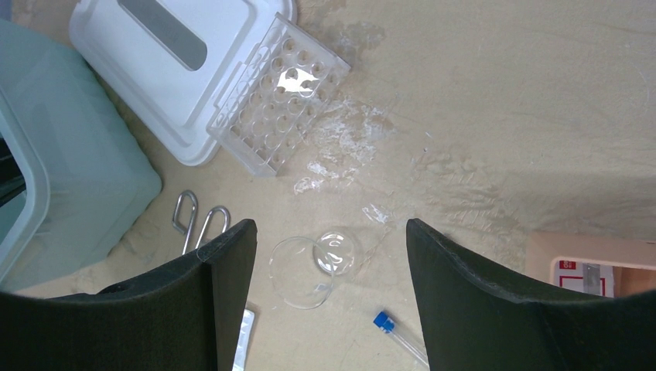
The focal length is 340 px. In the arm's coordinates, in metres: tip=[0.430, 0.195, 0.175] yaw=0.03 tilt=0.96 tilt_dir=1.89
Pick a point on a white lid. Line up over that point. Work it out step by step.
White lid: pixel (167, 48)
Spot straight below the gripper: (402, 209)
Offset right in the picture ≈ -0.257 m
Offset up in the picture ≈ 0.178 m
Picture right, in the arm's axes = (cos(yaw), sin(yaw)) = (cos(0.03), sin(0.03)) = (1.000, 0.030)
Picture up, in the arm's axes = (-sin(yaw), cos(yaw)) = (-0.030, 1.000)
Move = offset right * picture right + offset up * picture up = -0.257 * (1.000, 0.030) + 0.178 * (-0.030, 1.000) = (-0.262, 0.170) m
Goal = tip + move = (0.430, 0.195) + (-0.262, 0.170) = (0.168, 0.365) m
Distance to move = sqrt((-0.262)^2 + 0.170^2) = 0.312 m
Already lined up (within 0.02 m)? 0.312 >= 0.02, so no
